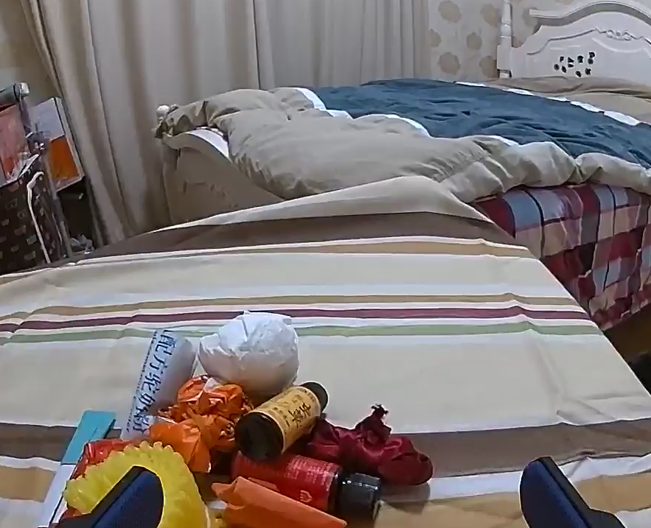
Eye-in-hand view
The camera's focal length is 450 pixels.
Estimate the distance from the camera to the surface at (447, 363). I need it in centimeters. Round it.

28

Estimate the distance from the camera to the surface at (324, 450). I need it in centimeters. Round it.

21

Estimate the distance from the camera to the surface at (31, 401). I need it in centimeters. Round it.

26

